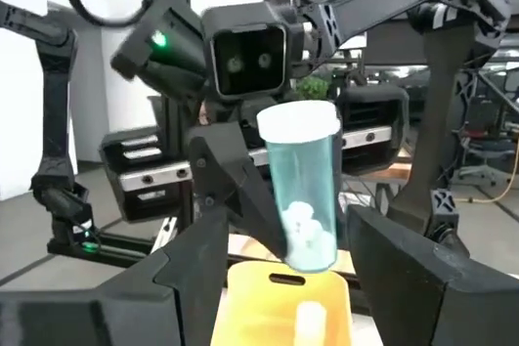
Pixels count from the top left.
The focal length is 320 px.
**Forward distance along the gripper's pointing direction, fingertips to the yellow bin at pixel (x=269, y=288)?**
~23.9 cm.

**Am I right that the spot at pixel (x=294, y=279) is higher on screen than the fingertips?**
No.

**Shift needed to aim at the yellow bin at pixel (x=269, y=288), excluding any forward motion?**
Left: 0.3 cm; down: 23.7 cm.

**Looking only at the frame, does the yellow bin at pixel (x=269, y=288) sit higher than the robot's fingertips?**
No.

